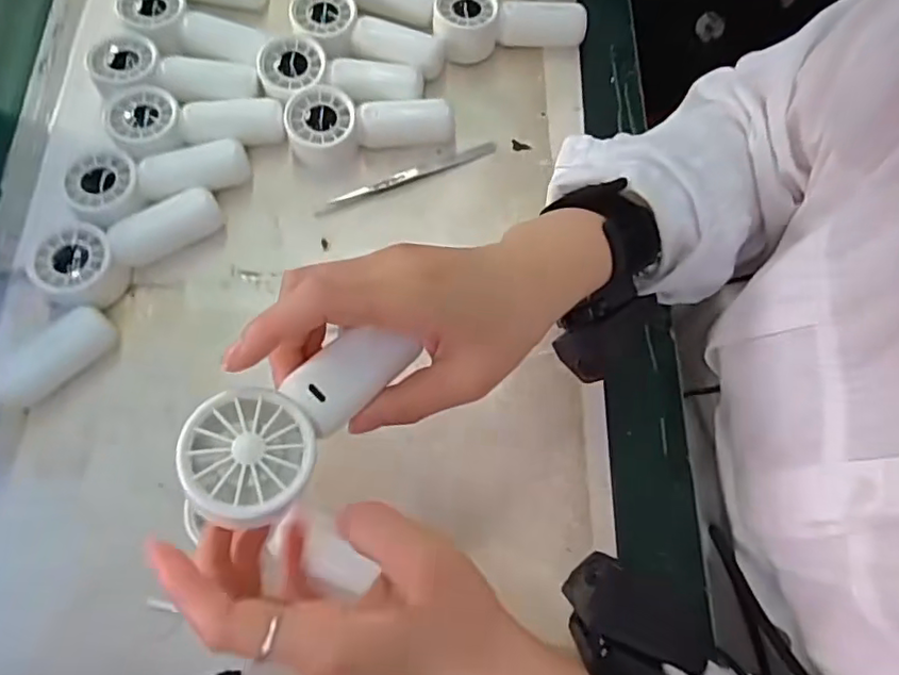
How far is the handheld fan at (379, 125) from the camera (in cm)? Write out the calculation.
Edge pixels: (285, 134), (445, 101)
Physical size: about 11.2 cm
Size in the image = sqrt((445 - 285)^2 + (134 - 101)^2) = 163 px
Focal length: about 630 px
Distance = focal length * physical size / size in the image = 630 * 11.2 / 163 = 43.3 cm
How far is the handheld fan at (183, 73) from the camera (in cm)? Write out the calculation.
Edge pixels: (87, 62), (257, 80)
Physical size: about 11.9 cm
Size in the image = sqrt((257 - 87)^2 + (80 - 62)^2) = 171 px
Distance = focal length * physical size / size in the image = 630 * 11.9 / 171 = 43.8 cm
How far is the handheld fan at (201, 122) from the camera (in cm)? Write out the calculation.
Edge pixels: (104, 124), (282, 107)
Physical size: about 12.1 cm
Size in the image = sqrt((282 - 104)^2 + (124 - 107)^2) = 179 px
Distance = focal length * physical size / size in the image = 630 * 12.1 / 179 = 42.6 cm
